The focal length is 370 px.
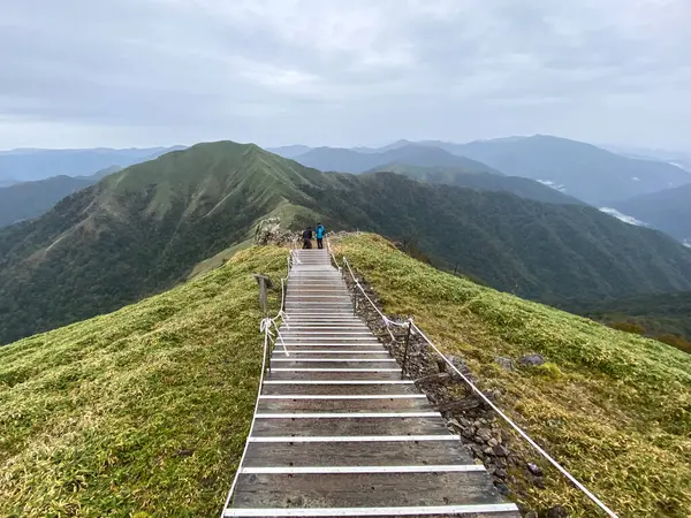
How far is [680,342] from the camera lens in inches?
1644

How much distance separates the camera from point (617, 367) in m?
11.7

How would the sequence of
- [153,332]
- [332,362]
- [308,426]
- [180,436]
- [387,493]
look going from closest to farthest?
1. [387,493]
2. [308,426]
3. [180,436]
4. [332,362]
5. [153,332]

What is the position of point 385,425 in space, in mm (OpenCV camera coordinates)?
(629, 2636, 5914)

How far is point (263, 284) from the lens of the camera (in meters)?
12.7

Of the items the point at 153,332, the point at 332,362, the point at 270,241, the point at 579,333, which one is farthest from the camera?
the point at 270,241

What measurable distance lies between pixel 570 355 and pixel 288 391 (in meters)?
10.2

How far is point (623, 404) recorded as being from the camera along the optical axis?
32.9 ft

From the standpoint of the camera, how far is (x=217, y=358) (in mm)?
10258

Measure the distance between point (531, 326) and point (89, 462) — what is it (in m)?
14.1

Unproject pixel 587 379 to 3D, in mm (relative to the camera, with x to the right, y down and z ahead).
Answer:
(7198, 3573, 11086)

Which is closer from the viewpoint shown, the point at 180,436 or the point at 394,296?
the point at 180,436

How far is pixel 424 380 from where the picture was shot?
828 cm

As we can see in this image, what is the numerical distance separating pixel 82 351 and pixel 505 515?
43.6 ft

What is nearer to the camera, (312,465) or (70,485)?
(312,465)

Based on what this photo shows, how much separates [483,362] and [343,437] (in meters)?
7.15

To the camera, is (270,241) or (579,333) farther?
(270,241)

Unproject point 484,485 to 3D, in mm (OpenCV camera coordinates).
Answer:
(1764, 2877, 4746)

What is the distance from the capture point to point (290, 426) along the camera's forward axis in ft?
19.0

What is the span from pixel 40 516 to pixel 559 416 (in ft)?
31.4

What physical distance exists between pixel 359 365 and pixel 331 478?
380 centimetres

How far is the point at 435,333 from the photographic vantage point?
12953 millimetres

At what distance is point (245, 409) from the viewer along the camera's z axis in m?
7.77
